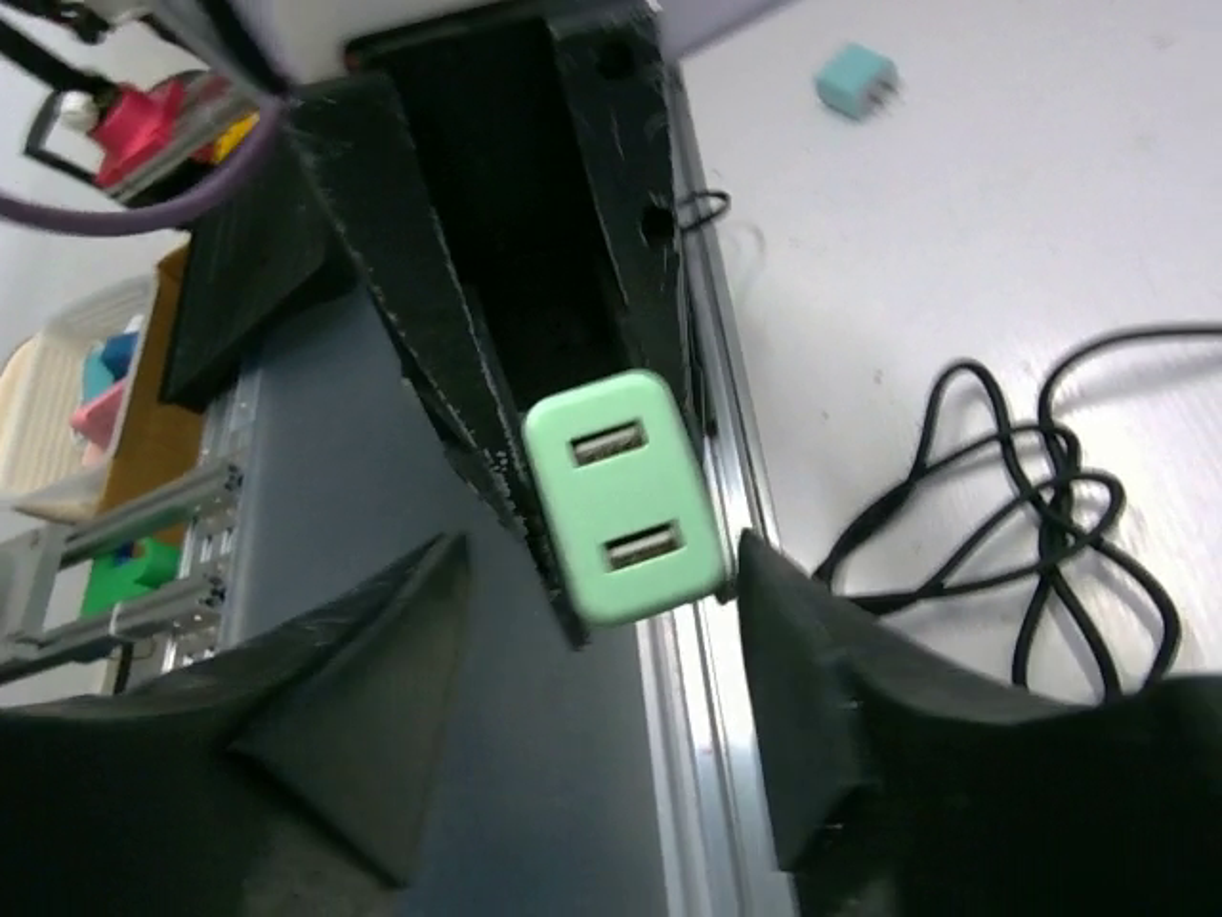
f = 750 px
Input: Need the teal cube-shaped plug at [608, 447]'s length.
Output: 3.6 cm
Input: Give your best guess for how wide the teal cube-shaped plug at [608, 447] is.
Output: 2.5 cm
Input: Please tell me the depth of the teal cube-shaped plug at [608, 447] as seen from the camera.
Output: 11.9 cm
